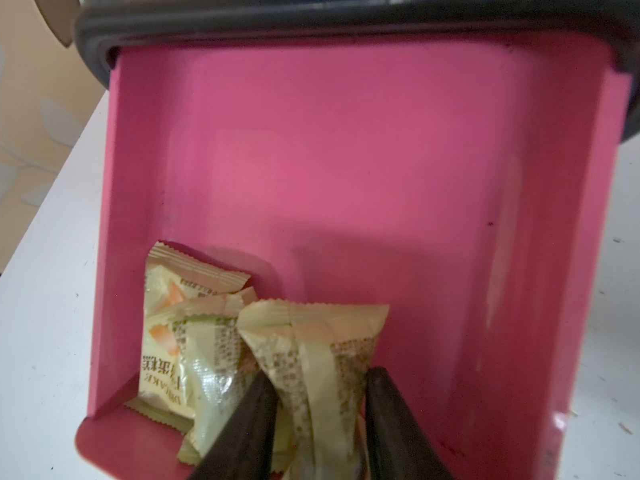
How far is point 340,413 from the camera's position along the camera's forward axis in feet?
0.251

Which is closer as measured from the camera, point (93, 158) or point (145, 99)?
point (145, 99)

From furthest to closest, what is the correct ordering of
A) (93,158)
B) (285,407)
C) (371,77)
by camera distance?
(93,158) → (371,77) → (285,407)

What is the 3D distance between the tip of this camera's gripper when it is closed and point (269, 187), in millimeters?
75

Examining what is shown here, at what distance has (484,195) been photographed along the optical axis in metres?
0.096

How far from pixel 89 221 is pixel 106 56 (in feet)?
0.976

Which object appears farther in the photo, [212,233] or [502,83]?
[212,233]

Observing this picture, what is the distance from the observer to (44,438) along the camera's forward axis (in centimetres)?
25.3

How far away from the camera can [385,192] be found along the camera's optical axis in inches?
4.02

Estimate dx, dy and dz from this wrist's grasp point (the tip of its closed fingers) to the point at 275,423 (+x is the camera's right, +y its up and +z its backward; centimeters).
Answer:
(-1.3, -0.4, 1.2)

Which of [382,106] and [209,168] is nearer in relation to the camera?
[382,106]

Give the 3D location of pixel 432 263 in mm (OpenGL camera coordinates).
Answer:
(43, -8, -104)

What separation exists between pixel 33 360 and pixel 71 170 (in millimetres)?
223

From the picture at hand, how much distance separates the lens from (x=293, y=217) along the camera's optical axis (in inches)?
4.51

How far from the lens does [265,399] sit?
7.9 cm

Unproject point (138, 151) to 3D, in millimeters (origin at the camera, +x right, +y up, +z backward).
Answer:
(-85, 39, -122)

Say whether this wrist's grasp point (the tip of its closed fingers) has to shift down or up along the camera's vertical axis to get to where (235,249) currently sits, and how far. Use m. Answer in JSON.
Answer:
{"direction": "up", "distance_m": 0.045}

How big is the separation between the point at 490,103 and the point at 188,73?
0.402 feet

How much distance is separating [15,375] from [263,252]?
0.361 m

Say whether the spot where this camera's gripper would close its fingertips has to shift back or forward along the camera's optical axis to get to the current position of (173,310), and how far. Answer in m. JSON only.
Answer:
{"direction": "forward", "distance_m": 0.018}

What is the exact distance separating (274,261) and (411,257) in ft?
0.191

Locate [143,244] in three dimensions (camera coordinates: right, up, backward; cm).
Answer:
(-9.1, -0.2, -13.6)

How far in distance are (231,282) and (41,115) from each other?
504mm

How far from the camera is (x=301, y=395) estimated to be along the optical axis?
0.075m

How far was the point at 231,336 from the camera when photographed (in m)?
0.097

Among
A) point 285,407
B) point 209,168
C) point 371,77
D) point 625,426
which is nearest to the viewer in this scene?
point 285,407

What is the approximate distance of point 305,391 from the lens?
7.5cm
